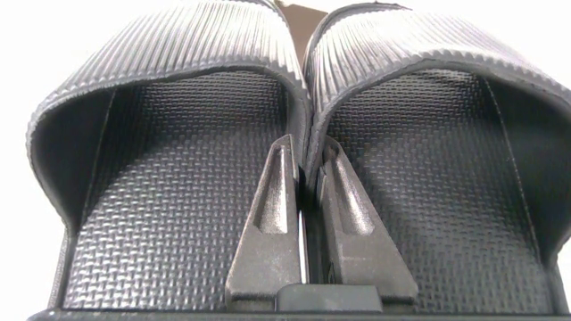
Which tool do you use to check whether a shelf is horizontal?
A spirit level
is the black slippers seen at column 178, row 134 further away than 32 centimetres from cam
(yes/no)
No
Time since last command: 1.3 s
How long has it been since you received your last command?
1.3 seconds
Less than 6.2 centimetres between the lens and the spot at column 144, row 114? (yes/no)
No
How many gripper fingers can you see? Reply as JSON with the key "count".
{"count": 2}
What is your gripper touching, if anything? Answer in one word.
Slippers
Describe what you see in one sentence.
Two slippers with dark textured insoles and ribbed grey uppers sit side by side, with my metallic gripper fingers at their inner edges against a bright white background.
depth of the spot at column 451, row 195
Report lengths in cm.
Around 13.9 centimetres.
